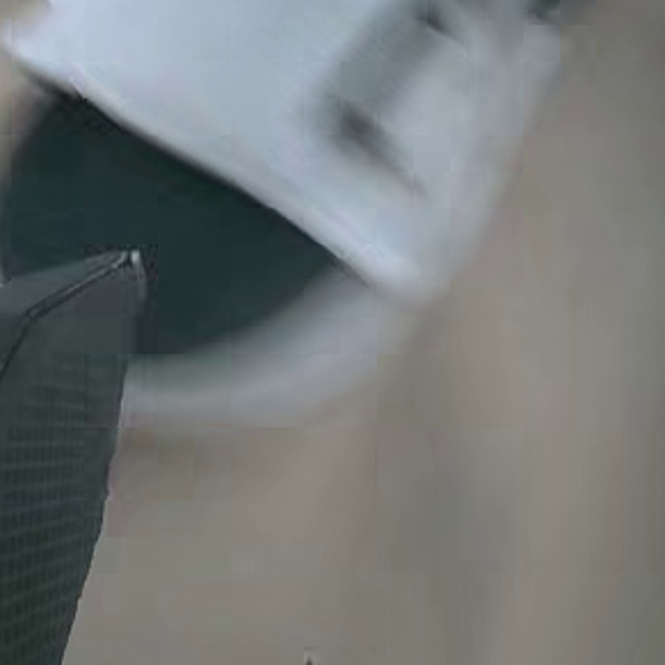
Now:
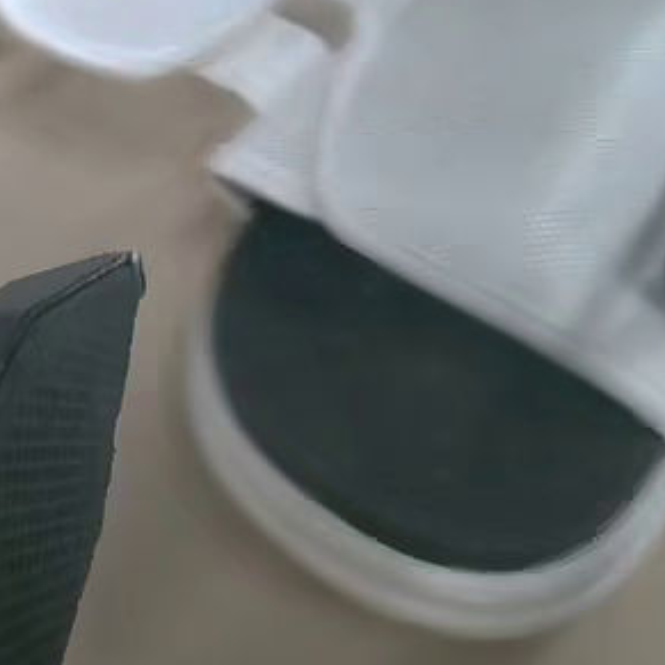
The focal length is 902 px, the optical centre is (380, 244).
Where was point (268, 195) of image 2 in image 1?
moved
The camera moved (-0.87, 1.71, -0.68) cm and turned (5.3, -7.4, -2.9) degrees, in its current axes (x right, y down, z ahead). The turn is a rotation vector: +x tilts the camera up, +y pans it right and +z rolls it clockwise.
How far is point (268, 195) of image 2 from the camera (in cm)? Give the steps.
Match in image 1: it moved, so can't triangulate
Depth ≈ 17.6 cm
